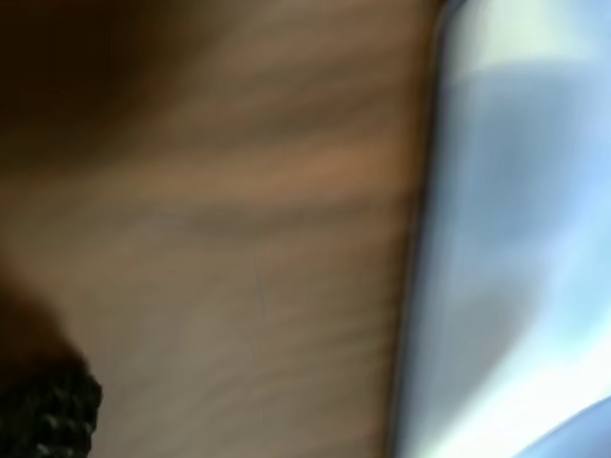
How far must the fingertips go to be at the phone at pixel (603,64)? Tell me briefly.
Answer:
The fingertips are 8 cm from the phone at pixel (603,64).
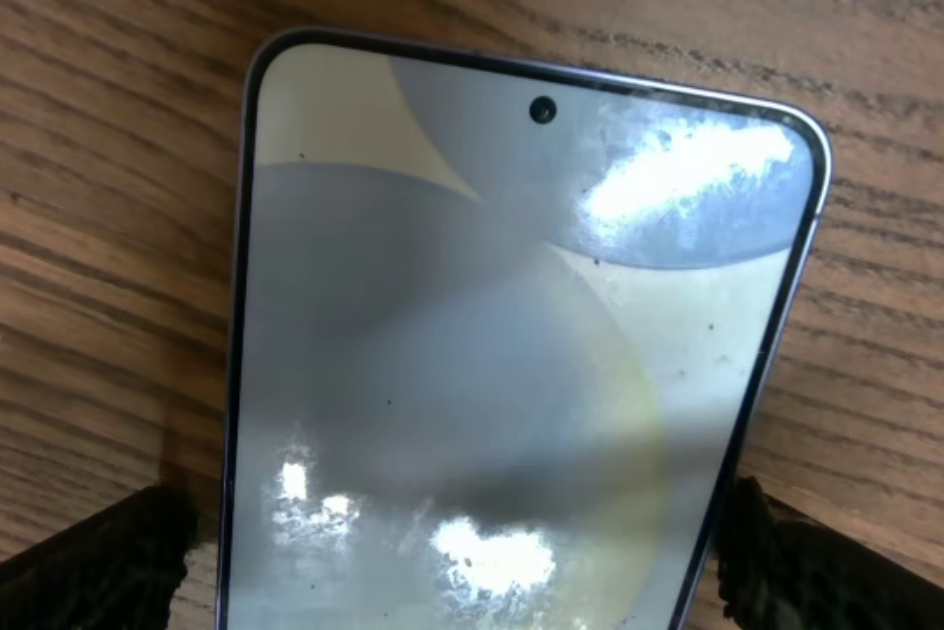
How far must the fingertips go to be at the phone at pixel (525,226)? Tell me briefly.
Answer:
The fingertips are 5 cm from the phone at pixel (525,226).
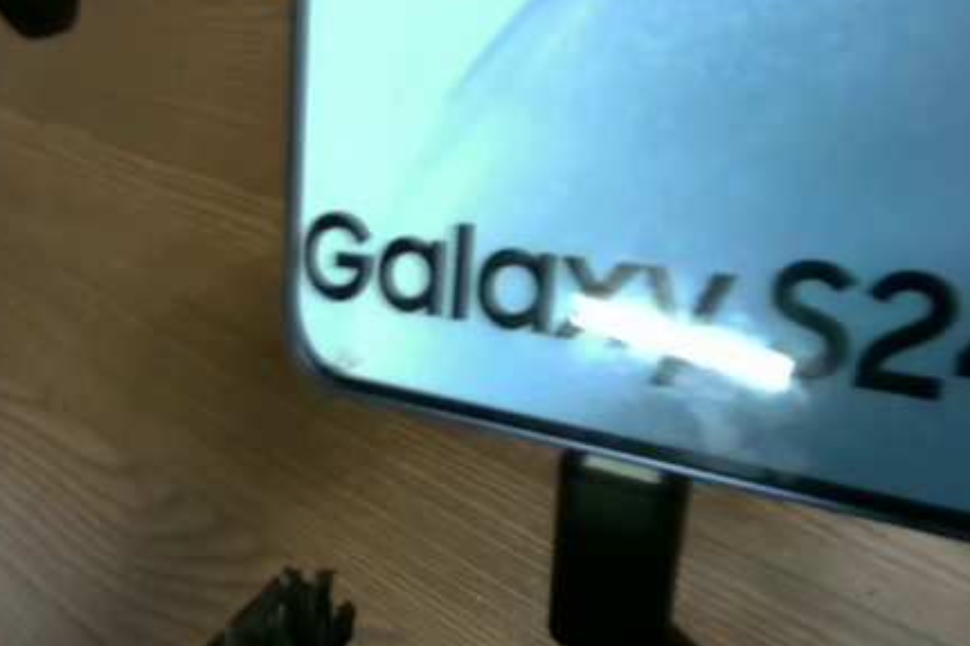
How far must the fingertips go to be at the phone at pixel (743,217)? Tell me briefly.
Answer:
The fingertips are 6 cm from the phone at pixel (743,217).
